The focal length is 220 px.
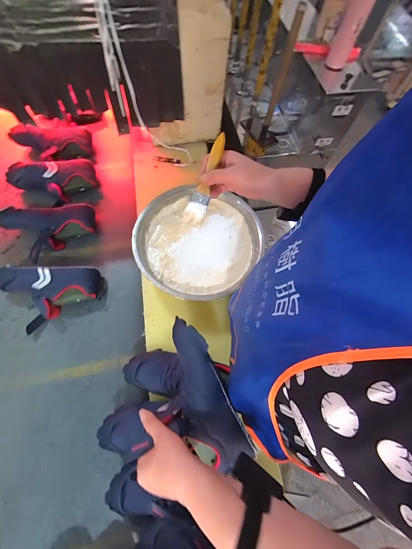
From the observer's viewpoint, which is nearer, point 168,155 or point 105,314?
point 105,314

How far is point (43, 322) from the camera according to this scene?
620 mm

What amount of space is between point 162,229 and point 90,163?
0.425 meters

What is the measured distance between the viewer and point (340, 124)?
85.1 centimetres

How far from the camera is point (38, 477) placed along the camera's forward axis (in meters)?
0.501

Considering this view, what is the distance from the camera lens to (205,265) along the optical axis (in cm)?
60.7

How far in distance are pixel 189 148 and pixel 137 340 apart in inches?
28.70

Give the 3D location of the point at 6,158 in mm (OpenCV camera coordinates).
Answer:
(-774, -450, 866)

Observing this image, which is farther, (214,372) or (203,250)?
(203,250)

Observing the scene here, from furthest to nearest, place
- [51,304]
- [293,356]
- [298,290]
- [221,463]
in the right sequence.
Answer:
1. [51,304]
2. [221,463]
3. [298,290]
4. [293,356]

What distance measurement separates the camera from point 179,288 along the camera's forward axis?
0.579 meters

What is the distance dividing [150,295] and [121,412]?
27.6cm

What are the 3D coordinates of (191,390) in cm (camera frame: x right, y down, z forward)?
(-2.4, 19.4, 37.1)

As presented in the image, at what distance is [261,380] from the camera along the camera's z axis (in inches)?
10.51

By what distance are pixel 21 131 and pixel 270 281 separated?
1058 mm

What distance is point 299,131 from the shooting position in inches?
40.92

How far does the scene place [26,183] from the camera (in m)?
0.766

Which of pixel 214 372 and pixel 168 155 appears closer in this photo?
pixel 214 372

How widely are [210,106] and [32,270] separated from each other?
76.5cm

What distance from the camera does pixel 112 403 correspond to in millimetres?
555

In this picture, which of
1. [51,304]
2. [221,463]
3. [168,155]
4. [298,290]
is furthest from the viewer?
[168,155]

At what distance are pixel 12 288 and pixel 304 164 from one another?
1.117 m

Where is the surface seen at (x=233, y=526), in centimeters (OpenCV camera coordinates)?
(3.0, 27.9, 24.7)
